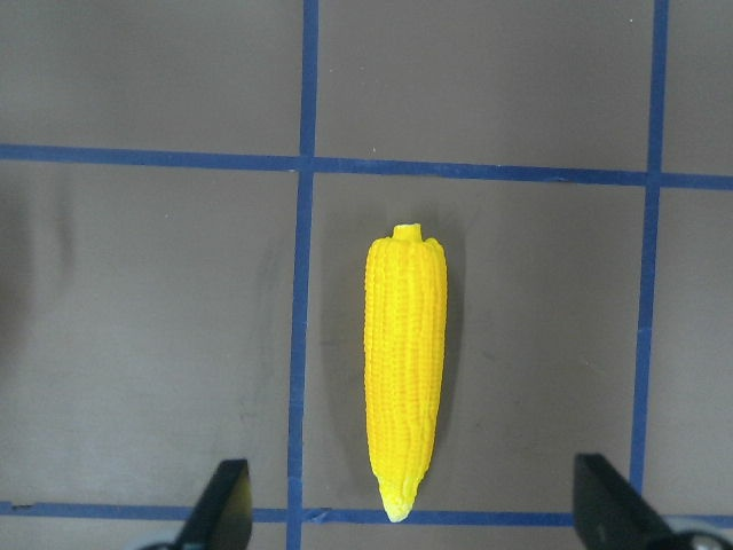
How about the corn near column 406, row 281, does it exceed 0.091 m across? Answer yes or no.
No
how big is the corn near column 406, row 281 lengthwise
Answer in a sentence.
The estimated length of the corn near column 406, row 281 is 0.187 m.
